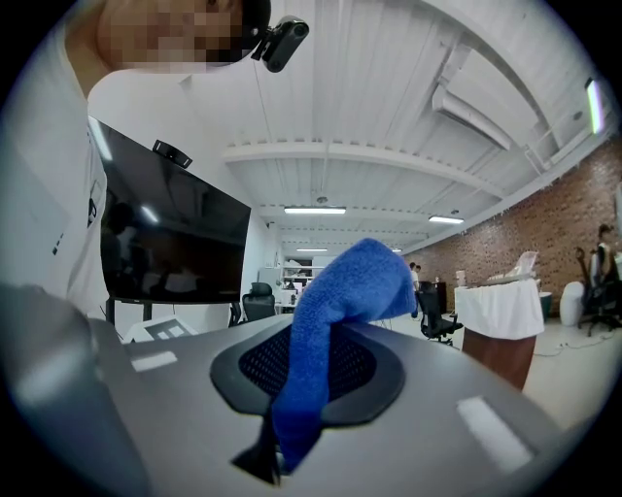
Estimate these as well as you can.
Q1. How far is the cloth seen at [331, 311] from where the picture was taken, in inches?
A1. Approximately 3.3 inches

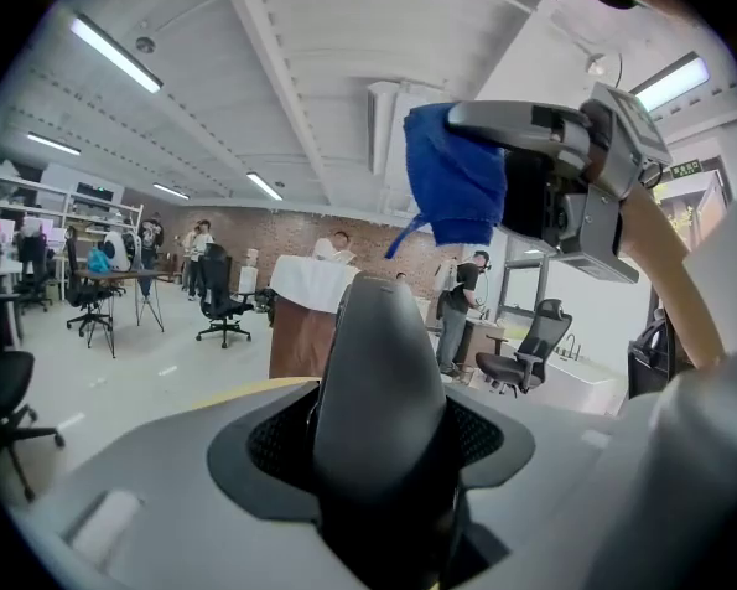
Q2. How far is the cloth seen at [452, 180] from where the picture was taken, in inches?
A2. Approximately 4.6 inches

